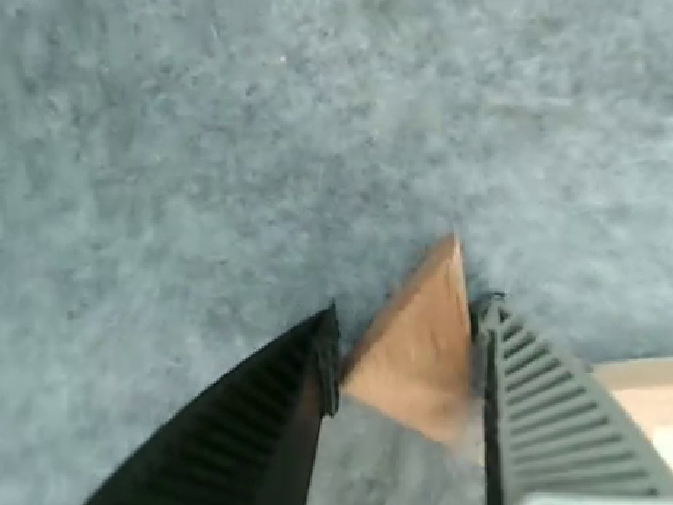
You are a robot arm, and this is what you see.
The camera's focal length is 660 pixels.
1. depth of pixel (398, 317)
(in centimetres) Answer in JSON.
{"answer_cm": 10.7}
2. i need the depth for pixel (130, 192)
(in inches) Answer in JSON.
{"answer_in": 4.2}
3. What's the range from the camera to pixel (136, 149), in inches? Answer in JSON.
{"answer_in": 4.1}
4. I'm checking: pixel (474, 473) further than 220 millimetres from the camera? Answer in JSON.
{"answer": false}
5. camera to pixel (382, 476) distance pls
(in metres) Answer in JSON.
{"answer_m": 0.127}
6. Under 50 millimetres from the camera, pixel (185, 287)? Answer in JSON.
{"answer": false}
